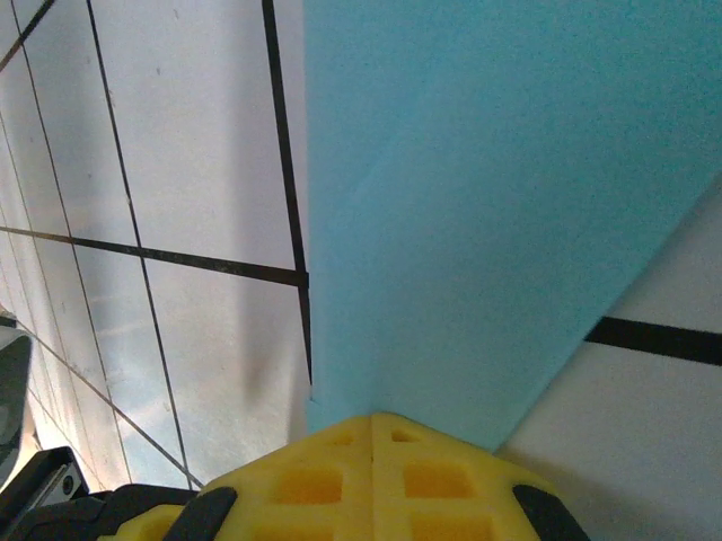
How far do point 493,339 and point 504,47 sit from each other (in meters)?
0.044

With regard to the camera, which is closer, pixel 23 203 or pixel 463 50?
pixel 463 50

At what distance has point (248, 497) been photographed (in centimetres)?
6.2

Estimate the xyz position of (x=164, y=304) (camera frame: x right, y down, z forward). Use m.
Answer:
(-0.075, 0.011, 0.168)

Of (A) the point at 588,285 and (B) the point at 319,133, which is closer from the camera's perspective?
(A) the point at 588,285

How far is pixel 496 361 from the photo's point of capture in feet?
0.244

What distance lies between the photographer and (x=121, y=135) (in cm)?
15.9

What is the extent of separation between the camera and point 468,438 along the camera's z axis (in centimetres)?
8.0

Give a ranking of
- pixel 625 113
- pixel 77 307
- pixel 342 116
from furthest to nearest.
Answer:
pixel 77 307 > pixel 342 116 > pixel 625 113

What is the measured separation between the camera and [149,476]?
9.61 inches

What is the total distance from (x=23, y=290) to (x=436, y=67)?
45.3cm

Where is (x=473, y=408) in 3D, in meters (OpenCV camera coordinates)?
(0.020, 0.024, 0.079)

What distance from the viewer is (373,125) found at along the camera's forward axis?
78 mm

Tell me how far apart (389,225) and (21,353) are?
0.097m

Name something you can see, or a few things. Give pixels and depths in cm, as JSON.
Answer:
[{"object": "paper", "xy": [508, 203], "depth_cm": 6.7}]

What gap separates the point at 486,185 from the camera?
6.8 cm

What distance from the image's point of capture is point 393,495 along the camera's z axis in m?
0.062
